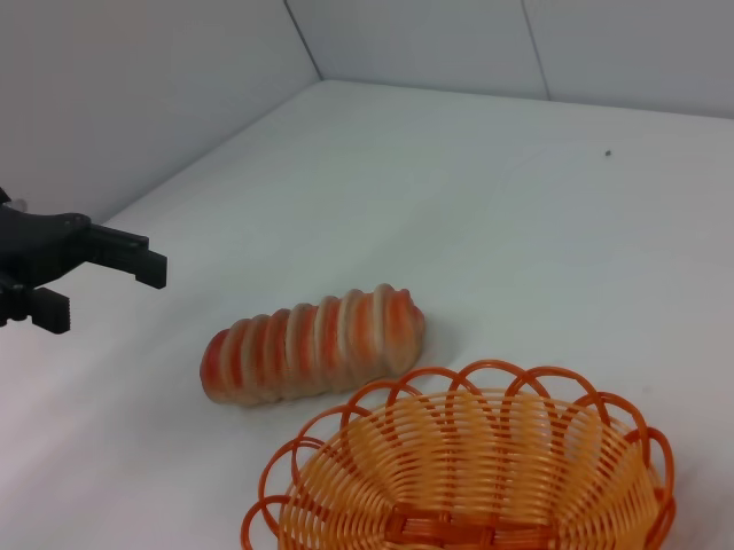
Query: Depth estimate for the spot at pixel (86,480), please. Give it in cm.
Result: 48.7 cm
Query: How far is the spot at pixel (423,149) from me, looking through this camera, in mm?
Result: 677 mm
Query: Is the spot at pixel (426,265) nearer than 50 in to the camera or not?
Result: Yes
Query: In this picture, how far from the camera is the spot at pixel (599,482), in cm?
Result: 29.8 cm
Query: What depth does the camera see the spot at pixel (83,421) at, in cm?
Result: 55.0 cm
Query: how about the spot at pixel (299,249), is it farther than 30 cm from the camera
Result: Yes
